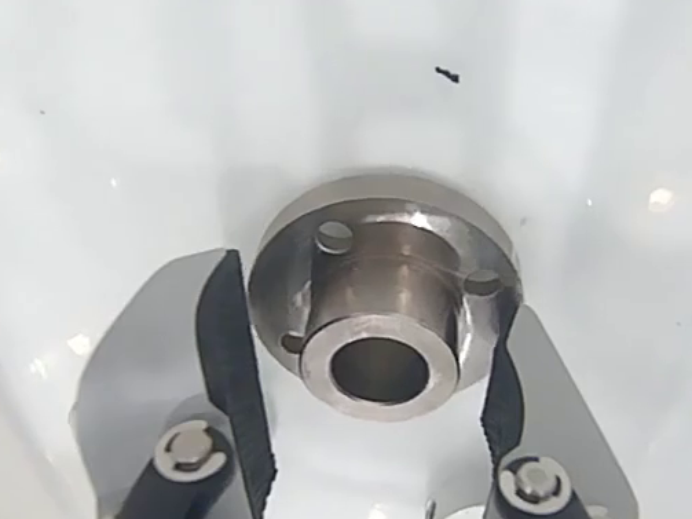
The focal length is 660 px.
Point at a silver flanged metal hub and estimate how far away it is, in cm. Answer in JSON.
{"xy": [376, 304], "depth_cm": 11.5}
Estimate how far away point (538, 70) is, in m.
0.109
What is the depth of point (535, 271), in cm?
13.5
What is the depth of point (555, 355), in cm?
11.6
